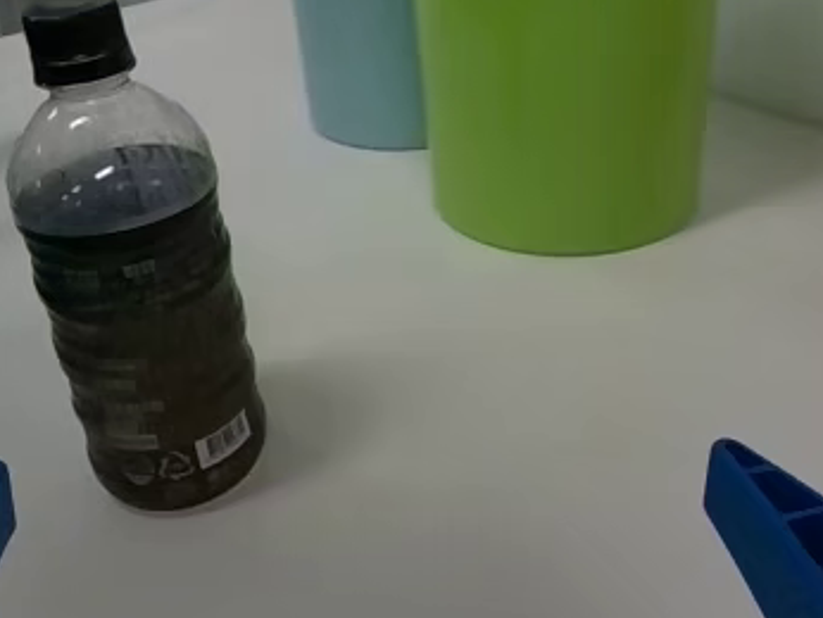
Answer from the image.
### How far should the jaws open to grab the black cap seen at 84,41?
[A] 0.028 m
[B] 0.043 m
[A]

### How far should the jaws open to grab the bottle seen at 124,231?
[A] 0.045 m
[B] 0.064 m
[B]

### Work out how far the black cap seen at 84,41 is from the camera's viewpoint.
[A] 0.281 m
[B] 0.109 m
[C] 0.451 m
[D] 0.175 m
[A]

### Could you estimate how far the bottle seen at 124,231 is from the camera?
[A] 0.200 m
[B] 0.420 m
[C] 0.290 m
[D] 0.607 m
[C]

